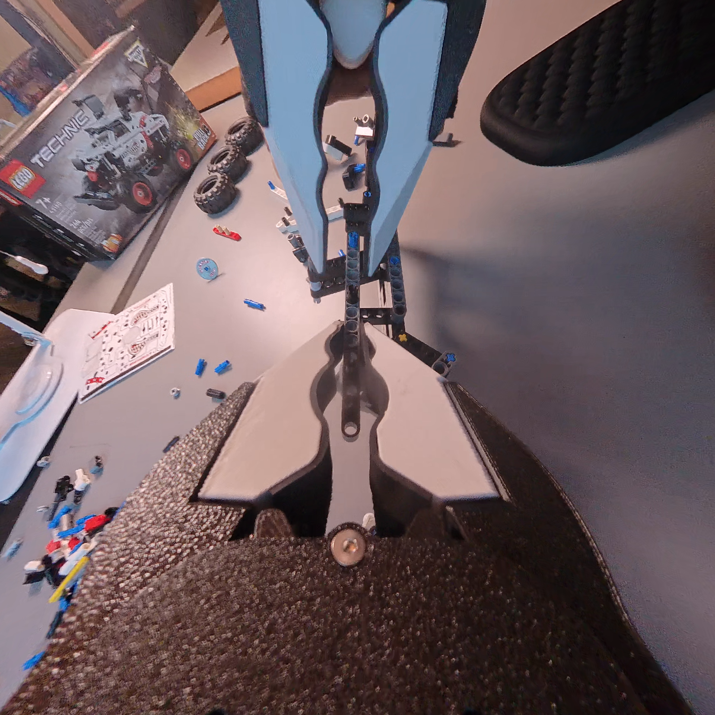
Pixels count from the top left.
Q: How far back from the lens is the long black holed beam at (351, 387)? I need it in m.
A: About 0.125 m.
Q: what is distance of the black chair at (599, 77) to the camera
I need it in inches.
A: About 8.9 in.
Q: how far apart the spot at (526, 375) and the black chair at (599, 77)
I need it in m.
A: Best guess: 0.240 m.
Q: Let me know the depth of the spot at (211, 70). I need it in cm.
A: The depth is 56.0 cm.
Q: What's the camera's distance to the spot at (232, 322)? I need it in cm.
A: Close to 29.8 cm.
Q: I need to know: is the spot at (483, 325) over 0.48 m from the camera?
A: No.
